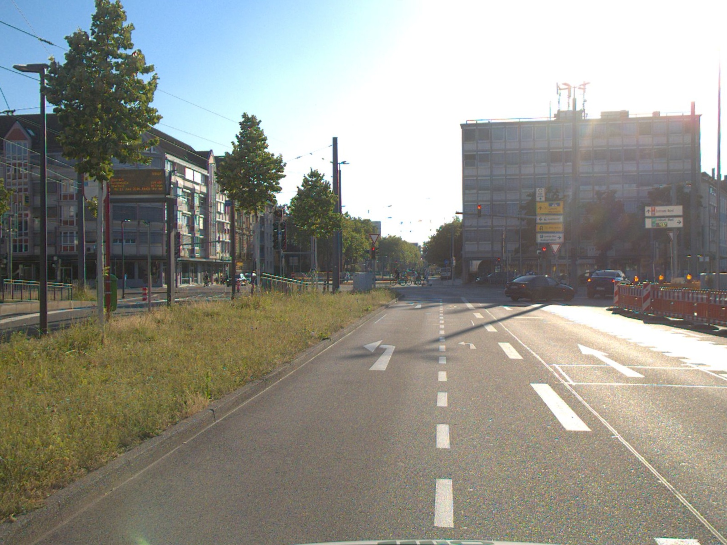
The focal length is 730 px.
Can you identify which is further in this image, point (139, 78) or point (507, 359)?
point (507, 359)

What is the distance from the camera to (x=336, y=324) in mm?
18038

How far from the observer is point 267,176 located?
21310mm

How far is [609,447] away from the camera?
6.49 m

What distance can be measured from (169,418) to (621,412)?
4863 millimetres

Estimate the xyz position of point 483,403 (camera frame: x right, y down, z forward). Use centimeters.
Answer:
(140, 146, 853)

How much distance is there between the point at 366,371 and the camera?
446 inches

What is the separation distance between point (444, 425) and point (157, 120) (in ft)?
24.2

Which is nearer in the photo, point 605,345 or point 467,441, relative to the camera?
point 467,441

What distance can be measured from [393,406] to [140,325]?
735 cm

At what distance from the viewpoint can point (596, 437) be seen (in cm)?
687

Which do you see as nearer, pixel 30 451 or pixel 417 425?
pixel 30 451

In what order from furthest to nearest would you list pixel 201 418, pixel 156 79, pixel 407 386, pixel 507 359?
pixel 507 359 → pixel 156 79 → pixel 407 386 → pixel 201 418

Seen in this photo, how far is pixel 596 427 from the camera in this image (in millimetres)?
7288

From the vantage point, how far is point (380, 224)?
168ft

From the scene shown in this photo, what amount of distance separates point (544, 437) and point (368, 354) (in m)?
6.91

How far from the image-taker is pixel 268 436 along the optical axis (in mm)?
6893

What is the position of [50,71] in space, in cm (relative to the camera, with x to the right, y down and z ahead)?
(-491, -300, 1173)

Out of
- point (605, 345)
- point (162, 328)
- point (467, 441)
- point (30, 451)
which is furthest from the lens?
point (605, 345)

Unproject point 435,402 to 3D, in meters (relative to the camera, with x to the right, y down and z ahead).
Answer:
(0.85, 1.47, 8.64)

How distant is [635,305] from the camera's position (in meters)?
29.3

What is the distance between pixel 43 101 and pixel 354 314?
11950mm

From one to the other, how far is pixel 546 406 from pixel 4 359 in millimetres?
6867
